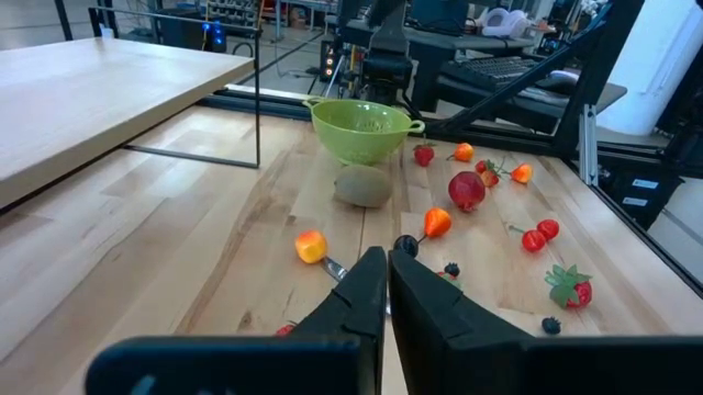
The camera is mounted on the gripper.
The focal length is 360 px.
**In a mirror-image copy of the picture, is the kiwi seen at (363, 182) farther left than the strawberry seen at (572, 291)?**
no

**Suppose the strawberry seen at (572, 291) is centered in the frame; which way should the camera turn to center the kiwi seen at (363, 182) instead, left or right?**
left

